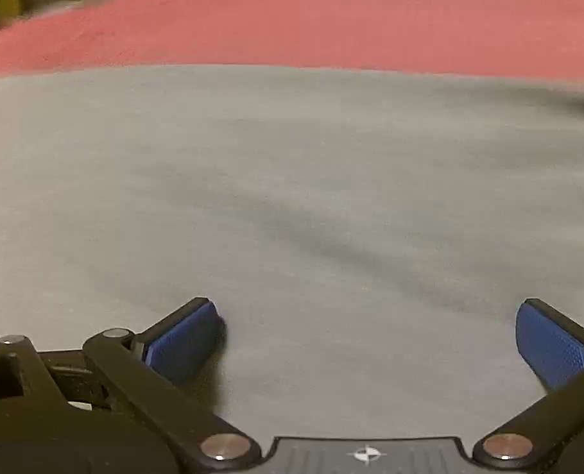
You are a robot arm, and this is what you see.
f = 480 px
Query: what depth is the point at (x=442, y=34) at
In mm, please.
Result: 286 millimeters
Query: Report the depth value at the point at (x=464, y=45). In mm, please.
Result: 268 millimeters
Query: depth from camera for the point at (x=262, y=465)
In mm, please.
Result: 58 millimeters
Query: Going by depth from the camera, is the point at (x=3, y=18) the nearer one relative to the point at (x=418, y=39)? Reply YES or NO.
Result: NO
Query: Measure how far the point at (x=418, y=39) and the point at (x=262, y=465) are from each other. In mm, please.
Result: 287 millimeters
Query: Given the point at (x=538, y=64) and the point at (x=48, y=4), return the one closer to the camera.
Result: The point at (x=538, y=64)
Query: Judging from the image, how far is the point at (x=48, y=4) from the point at (x=3, y=18)? In mm, please.
Result: 220 millimeters
Query: Tell me how far it is between the point at (x=464, y=45) and the point at (x=538, y=64). In mm, please.
Result: 50 millimeters
